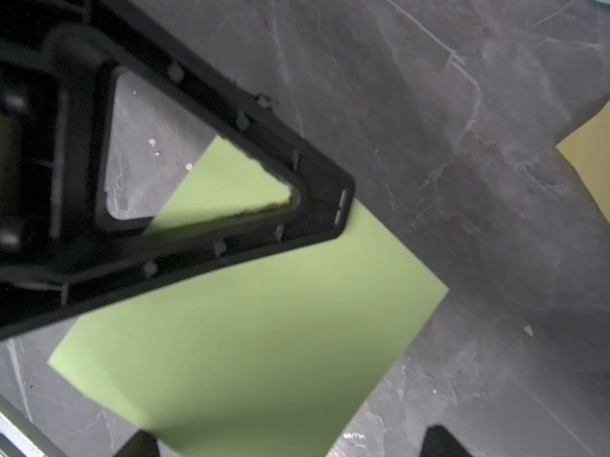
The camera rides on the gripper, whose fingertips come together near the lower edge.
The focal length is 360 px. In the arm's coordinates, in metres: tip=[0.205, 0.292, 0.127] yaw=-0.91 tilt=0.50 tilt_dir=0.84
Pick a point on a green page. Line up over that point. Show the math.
Green page: at (240, 360)
Spot straight below the gripper: (280, 442)
Error right in the picture ≈ -0.010 m
Error up in the picture ≈ 0.023 m
Picture right, in the arm's axes = (cos(yaw), sin(yaw)) = (cos(-0.91), sin(-0.91)) = (0.614, -0.790)
Picture up, in the arm's axes = (-sin(yaw), cos(yaw)) = (0.790, 0.614)
Move = error right × picture right + error up × picture up = -0.010 × (0.614, -0.790) + 0.023 × (0.790, 0.614) = (0.012, 0.022) m
Goal = tip + move = (0.205, 0.292) + (0.012, 0.022) = (0.217, 0.314) m
Distance to move = √(0.012² + 0.022²) = 0.025 m
Lined up before the move (within 0.02 m)? 0.025 ≥ 0.02, so no
